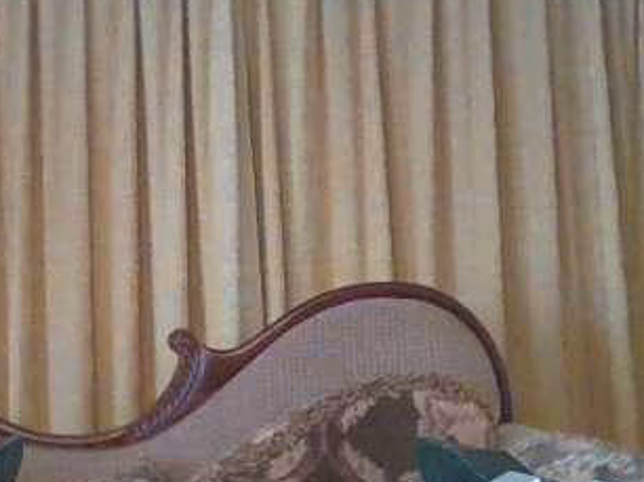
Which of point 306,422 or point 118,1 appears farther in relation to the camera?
point 118,1

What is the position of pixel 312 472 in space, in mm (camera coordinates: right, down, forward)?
(-23, 499, 1785)

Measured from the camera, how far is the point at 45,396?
252.3 centimetres

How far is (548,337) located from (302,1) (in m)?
1.342

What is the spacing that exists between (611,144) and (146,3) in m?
1.555

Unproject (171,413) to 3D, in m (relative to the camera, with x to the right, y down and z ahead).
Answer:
(-0.381, 0.437, 2.047)

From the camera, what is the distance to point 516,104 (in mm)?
2822

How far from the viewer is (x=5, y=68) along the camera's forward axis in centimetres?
260.2

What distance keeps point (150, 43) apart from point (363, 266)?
1.000 m

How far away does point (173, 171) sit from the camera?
2606 mm

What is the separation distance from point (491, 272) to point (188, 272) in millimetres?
958

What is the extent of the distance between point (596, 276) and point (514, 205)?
1.098 feet

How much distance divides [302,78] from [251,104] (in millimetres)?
187

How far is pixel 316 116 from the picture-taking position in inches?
108.54

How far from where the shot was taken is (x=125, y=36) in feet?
8.767

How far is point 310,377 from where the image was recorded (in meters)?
2.033

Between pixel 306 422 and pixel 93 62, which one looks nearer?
pixel 306 422

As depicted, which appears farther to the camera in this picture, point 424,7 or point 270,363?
point 424,7

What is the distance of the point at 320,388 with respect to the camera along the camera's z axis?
6.605 ft

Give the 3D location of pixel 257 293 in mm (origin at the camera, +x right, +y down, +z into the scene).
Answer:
(-209, 168, 2635)

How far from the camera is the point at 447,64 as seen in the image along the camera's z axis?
111.07 inches
